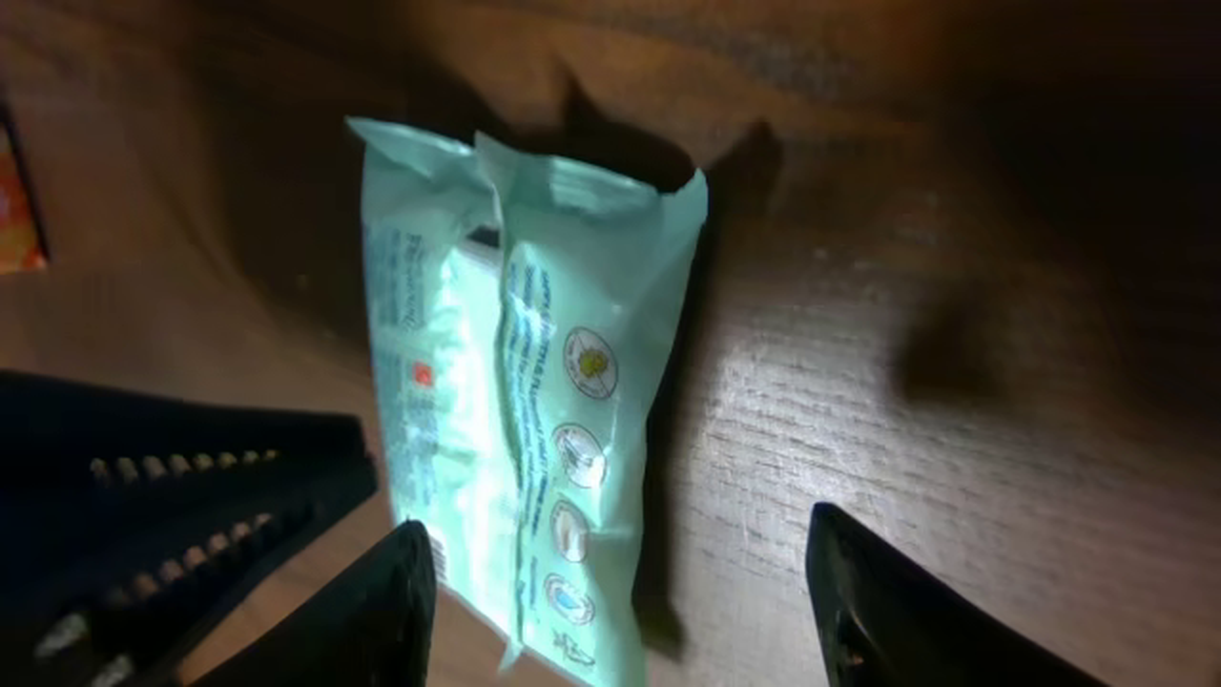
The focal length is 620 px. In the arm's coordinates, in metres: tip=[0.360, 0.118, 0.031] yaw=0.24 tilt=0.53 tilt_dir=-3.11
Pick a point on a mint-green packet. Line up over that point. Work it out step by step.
Mint-green packet: at (531, 249)
Spot straight below the gripper: (707, 451)
Offset right in the image ~ -0.026 m
Offset up in the image ~ 0.044 m
Image right, in the arm's axes = (cos(yaw), sin(yaw)) = (cos(0.24), sin(0.24)) = (0.971, 0.238)
Image up, in the arm's axes = (-sin(yaw), cos(yaw)) = (-0.238, 0.971)
Move = offset right * image right + offset up * image up = -0.026 * (0.971, 0.238) + 0.044 * (-0.238, 0.971) = (-0.036, 0.037) m
Goal = tip + move = (0.360, 0.118) + (-0.036, 0.037) = (0.324, 0.155) m
Distance to move = sqrt((-0.036)**2 + 0.037**2) = 0.052 m
Lined up before the move (within 0.02 m)? 0.052 >= 0.02, so no
